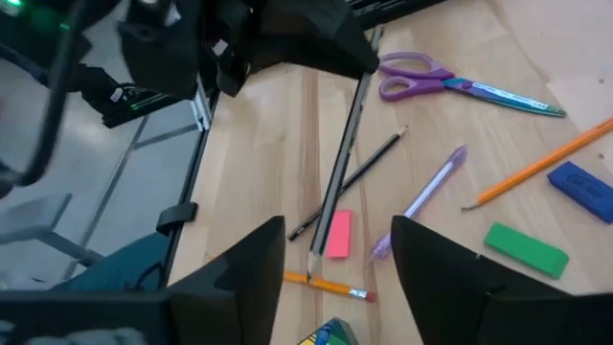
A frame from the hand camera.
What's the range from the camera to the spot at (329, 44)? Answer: 18.0 centimetres.
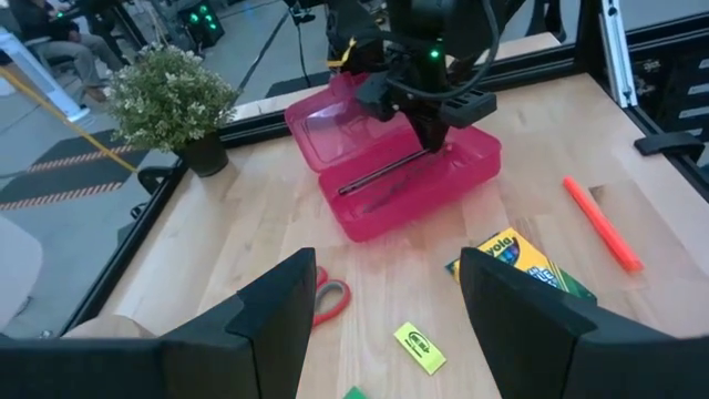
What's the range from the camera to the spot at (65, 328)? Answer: 44.3 centimetres.
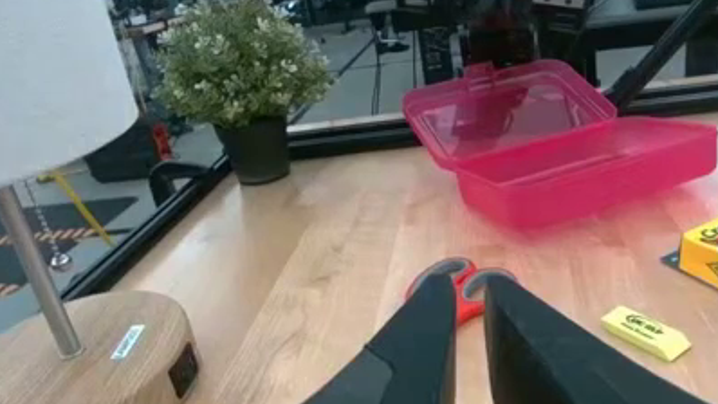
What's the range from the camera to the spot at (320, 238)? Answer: 55.0 centimetres.
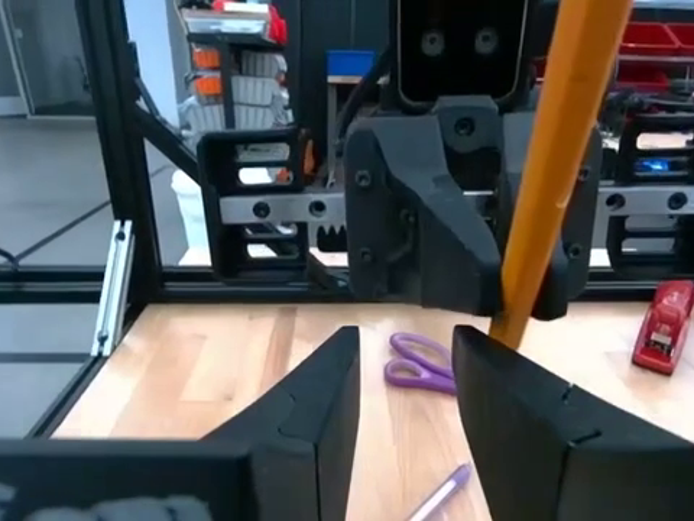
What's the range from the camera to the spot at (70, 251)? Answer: 271.8 centimetres.
